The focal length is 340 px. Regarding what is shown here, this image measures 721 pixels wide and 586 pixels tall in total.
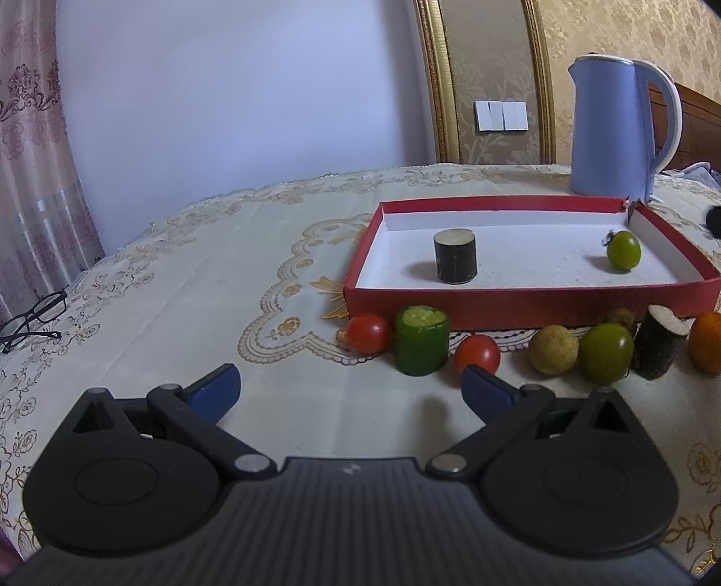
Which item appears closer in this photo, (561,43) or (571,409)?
(571,409)

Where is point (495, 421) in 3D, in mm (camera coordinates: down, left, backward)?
(35, -37, -75)

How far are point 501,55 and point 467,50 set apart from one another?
4.34 inches

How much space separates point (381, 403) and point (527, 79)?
1.03m

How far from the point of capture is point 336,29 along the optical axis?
76.9cm

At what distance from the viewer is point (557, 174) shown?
53.7 cm

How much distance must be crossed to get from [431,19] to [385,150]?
0.43 meters

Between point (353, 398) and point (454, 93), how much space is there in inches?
35.33

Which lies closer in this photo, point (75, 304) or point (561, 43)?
point (75, 304)

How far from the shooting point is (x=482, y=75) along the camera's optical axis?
76.5 cm

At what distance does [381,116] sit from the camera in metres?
0.90

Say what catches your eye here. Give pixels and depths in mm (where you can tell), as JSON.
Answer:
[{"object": "patterned pink curtain", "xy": [27, 148]}, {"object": "embroidered lace cloth", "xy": [203, 279]}, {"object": "blue electric kettle", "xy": [617, 126], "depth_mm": 325}, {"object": "gilt-framed panel", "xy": [486, 76], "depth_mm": 766}]

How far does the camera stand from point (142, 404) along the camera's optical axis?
8.5 cm

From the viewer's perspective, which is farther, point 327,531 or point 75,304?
point 75,304

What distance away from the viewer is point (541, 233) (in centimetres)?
31.4

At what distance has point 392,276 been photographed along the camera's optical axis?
28.5 cm

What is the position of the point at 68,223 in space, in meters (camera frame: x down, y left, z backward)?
(-0.223, 1.022, -0.877)

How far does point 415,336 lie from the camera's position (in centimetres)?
18.0
